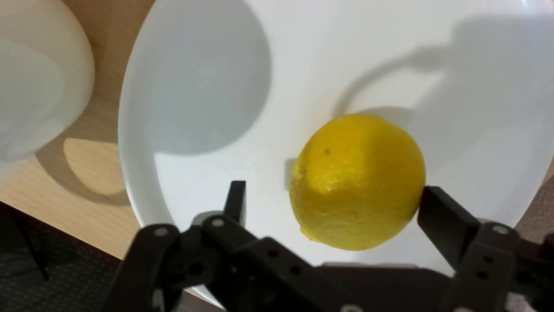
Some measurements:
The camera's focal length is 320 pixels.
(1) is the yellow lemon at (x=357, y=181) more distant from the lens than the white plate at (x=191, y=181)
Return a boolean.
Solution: False
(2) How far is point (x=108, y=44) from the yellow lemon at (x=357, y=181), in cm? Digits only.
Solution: 14.3
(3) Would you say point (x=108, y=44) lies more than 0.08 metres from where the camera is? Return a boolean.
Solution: True
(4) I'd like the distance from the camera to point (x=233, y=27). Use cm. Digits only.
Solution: 16.3
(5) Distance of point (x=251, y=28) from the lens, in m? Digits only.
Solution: 0.165
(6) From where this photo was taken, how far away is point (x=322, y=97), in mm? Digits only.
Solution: 185
